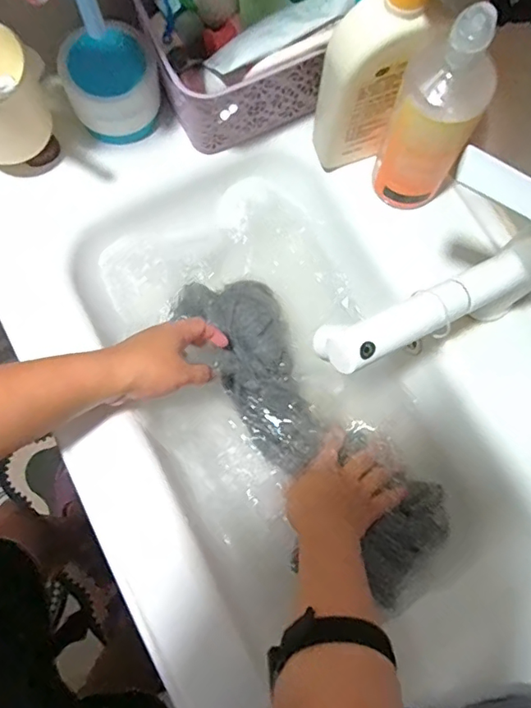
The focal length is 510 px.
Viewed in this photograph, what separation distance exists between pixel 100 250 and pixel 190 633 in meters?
0.387

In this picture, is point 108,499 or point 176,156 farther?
point 176,156

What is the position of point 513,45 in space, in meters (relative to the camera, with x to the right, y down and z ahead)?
(0.204, -0.253, 0.443)

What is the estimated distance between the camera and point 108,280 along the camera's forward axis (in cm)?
56.2

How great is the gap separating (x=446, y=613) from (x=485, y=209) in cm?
40.0

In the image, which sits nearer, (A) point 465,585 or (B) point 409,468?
(A) point 465,585

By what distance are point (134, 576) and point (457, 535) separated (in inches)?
12.69

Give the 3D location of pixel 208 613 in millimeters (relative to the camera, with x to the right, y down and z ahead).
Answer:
(-49, 222, 425)

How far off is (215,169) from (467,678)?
538 mm

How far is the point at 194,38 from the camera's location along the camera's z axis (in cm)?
50.1

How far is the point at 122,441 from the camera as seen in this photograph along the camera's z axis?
0.453m

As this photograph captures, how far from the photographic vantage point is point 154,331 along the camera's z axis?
0.448 meters

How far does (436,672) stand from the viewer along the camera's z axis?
0.442 metres

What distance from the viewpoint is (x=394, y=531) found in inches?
20.56

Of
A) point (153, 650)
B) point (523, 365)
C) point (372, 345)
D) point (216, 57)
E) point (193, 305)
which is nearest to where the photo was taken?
point (372, 345)

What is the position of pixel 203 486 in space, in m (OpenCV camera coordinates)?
(-0.067, 0.142, 0.535)

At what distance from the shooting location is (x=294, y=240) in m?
0.589

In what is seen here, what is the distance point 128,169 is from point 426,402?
0.393 m

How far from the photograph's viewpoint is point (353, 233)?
1.901 ft

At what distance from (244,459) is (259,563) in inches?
4.17

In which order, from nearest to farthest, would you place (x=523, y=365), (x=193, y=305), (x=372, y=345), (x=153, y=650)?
(x=372, y=345)
(x=153, y=650)
(x=523, y=365)
(x=193, y=305)

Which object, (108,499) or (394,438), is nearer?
(108,499)

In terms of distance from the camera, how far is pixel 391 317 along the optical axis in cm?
35.7
